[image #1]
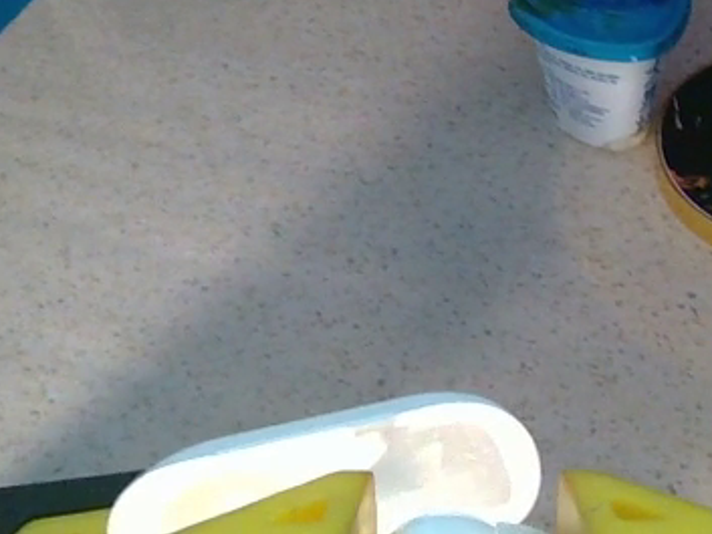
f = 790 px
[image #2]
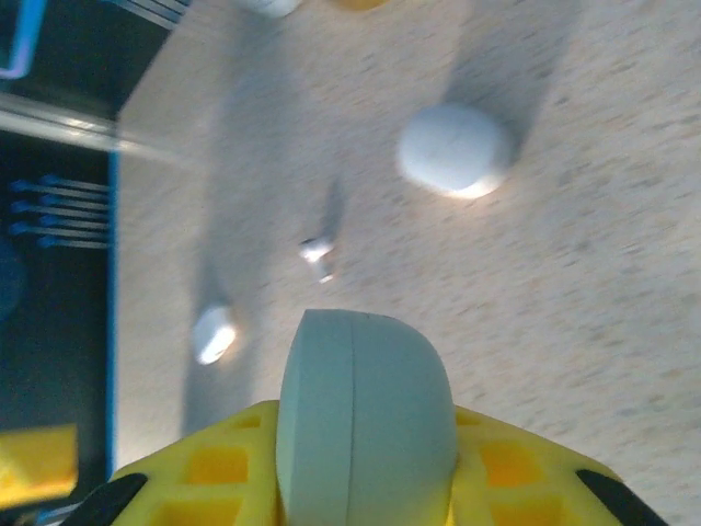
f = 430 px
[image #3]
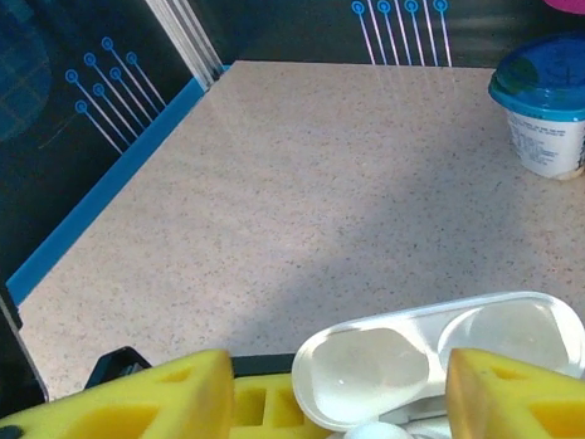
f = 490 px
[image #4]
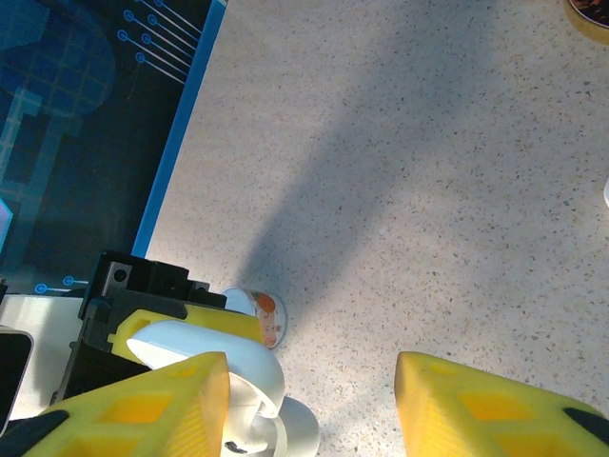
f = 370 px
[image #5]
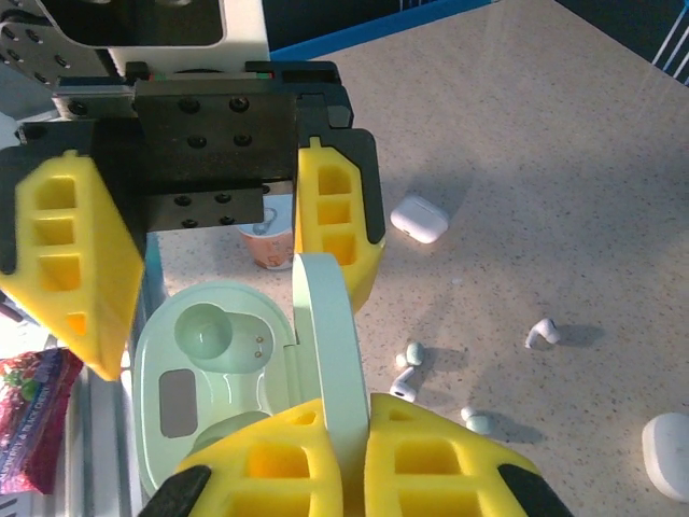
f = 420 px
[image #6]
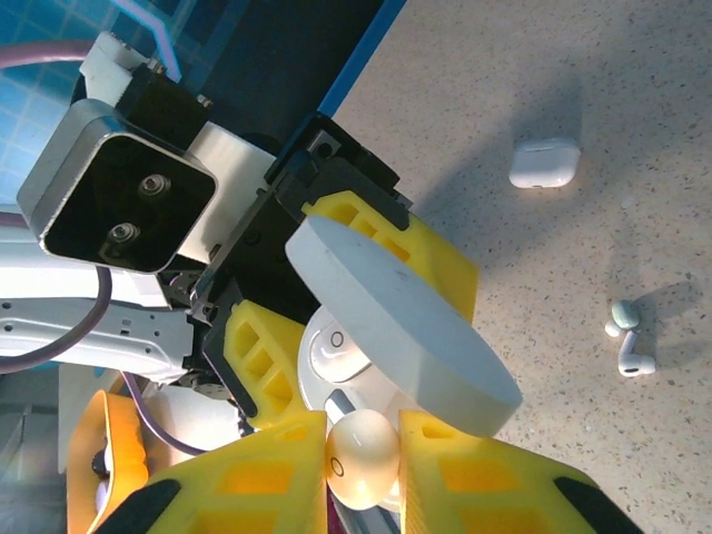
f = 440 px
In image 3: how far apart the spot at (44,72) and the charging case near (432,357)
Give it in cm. In the real scene, the spot at (44,72) and the charging case near (432,357) are separated by 70.1 cm, point to point.
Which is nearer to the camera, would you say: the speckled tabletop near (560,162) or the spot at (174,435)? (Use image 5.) Between the speckled tabletop near (560,162) and the spot at (174,435), the one that comes first in depth is the spot at (174,435).
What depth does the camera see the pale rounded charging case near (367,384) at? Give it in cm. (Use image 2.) The camera's distance to the pale rounded charging case near (367,384) comes out to 6.6 cm.
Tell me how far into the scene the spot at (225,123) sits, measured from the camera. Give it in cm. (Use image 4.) The spot at (225,123) lies at roughly 62.5 cm from the camera.
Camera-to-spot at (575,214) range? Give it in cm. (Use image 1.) Measured from the camera, the spot at (575,214) is 45.2 cm away.
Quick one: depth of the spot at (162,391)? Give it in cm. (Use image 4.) From where the picture was taken, the spot at (162,391) is about 7.0 cm away.
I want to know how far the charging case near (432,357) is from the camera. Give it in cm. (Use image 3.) The charging case near (432,357) sits 10.0 cm from the camera.
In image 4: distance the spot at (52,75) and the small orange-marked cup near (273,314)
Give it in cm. Measured in 3D, the distance from the spot at (52,75) to the small orange-marked cup near (273,314) is 52.9 cm.
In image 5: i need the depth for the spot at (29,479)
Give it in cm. By my estimate, the spot at (29,479) is 33.1 cm from the camera.
